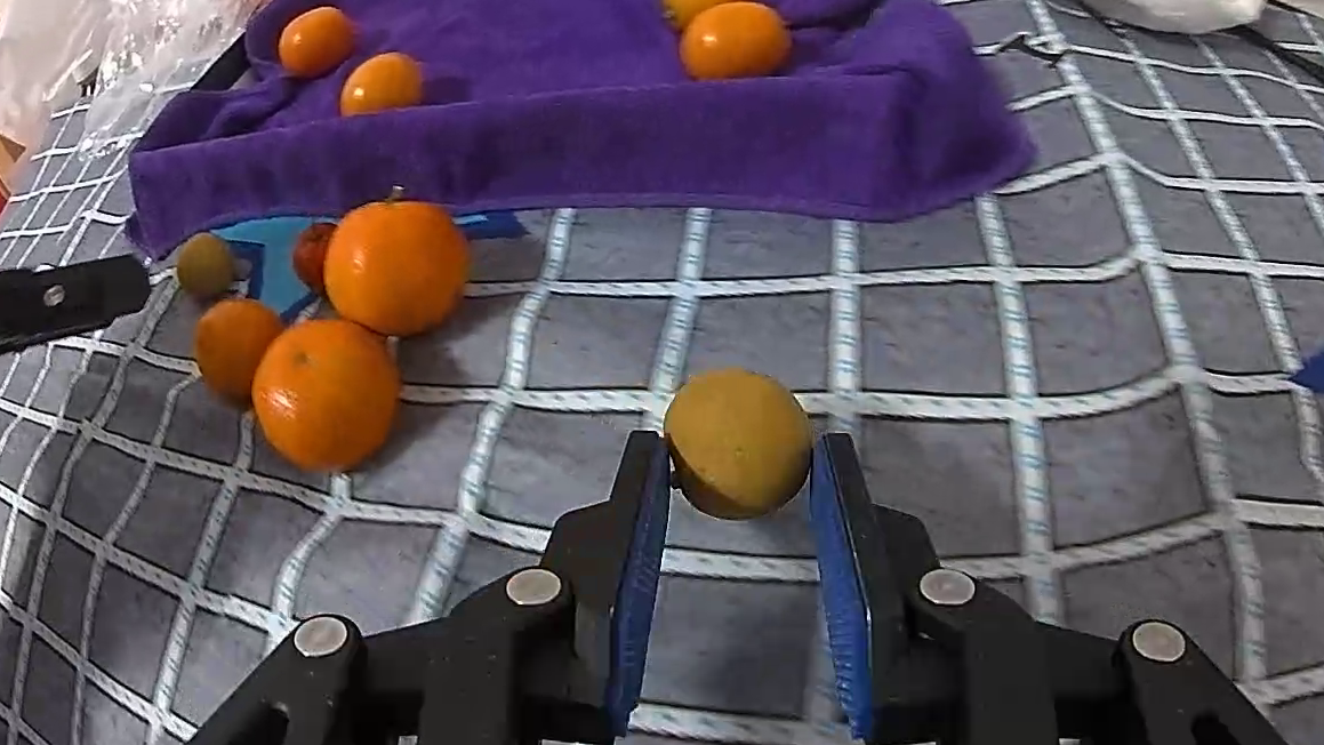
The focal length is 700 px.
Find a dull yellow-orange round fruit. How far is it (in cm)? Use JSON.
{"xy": [736, 458], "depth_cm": 10.9}
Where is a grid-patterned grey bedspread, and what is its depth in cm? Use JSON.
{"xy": [1124, 298], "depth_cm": 16.2}
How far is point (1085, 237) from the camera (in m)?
0.180
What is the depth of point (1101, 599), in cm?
11.6
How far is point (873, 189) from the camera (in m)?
0.195
